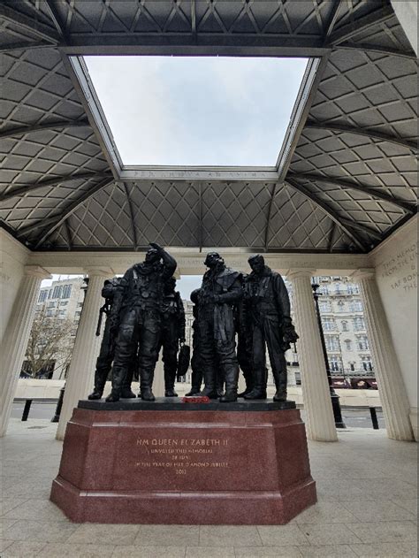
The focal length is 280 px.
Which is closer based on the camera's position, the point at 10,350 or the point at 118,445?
the point at 118,445

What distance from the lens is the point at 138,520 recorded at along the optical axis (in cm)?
364

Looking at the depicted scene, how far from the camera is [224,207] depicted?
40.8 ft

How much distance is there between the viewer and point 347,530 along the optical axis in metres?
3.54

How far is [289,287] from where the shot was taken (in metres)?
31.2

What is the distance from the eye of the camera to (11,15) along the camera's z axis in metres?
5.53

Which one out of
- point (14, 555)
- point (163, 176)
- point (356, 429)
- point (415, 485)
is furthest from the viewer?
point (356, 429)

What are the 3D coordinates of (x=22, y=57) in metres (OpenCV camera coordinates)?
(-4.21, -4.99, 6.39)

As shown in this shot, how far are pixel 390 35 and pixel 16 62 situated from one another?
26.6 feet

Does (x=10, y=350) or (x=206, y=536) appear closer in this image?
(x=206, y=536)

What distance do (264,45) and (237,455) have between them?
26.1 ft

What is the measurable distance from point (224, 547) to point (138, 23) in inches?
357

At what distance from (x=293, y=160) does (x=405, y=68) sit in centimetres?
408

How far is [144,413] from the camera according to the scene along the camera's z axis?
13.8ft

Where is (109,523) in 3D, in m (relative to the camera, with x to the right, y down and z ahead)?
(-1.27, 3.10, 3.59)

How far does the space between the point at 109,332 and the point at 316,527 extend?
4.31 metres

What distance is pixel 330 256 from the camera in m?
13.1

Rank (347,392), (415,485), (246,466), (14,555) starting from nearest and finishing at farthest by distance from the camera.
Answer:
(14,555) → (246,466) → (415,485) → (347,392)

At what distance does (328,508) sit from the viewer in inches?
166

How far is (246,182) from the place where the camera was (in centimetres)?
1139

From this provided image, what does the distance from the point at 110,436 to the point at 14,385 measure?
1006 cm

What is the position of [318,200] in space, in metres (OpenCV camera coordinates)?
(4.55, -3.28, 11.84)

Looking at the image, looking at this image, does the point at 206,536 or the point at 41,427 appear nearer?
the point at 206,536
